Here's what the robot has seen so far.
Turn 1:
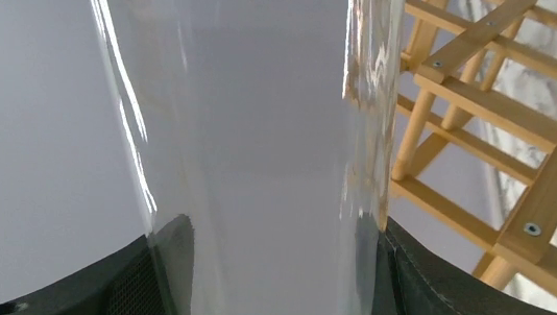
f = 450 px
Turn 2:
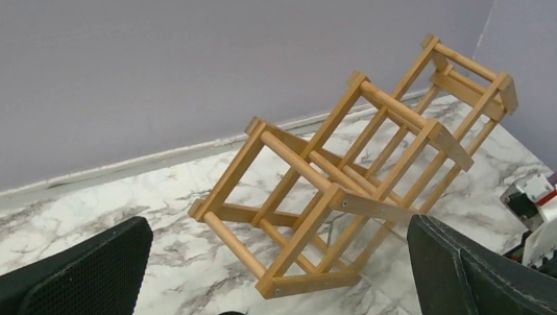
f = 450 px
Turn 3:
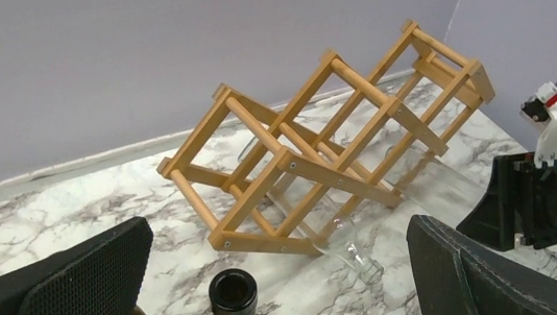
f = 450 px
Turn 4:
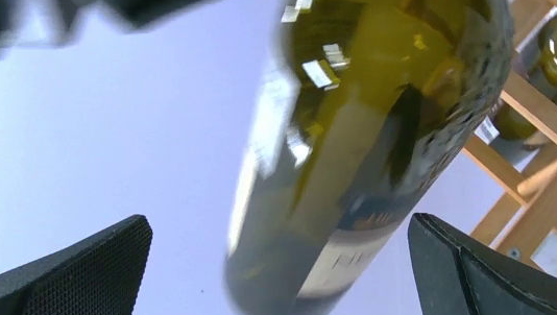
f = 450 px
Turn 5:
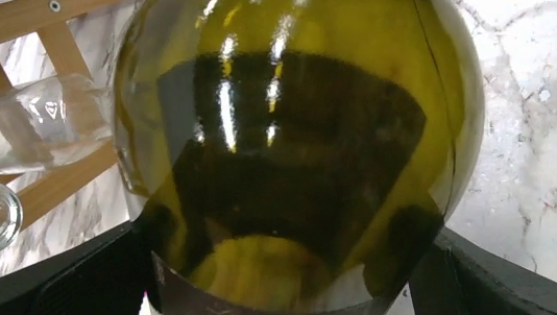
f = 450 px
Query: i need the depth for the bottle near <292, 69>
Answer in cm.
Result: 7.1 cm
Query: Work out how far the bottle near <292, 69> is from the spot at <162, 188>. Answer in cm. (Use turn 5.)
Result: 3.5 cm
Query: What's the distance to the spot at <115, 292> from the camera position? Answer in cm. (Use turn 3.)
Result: 12.1 cm
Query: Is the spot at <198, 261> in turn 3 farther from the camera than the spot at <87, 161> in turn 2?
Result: no
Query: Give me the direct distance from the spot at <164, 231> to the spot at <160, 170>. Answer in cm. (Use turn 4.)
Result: 8.4 cm
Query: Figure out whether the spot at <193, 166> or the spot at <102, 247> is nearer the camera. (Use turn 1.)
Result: the spot at <193, 166>
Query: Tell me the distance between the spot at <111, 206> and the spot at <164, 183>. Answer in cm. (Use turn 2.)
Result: 8.5 cm
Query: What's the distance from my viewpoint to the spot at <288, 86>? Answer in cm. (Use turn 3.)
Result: 85.2 cm
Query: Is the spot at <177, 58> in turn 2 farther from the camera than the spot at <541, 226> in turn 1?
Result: yes
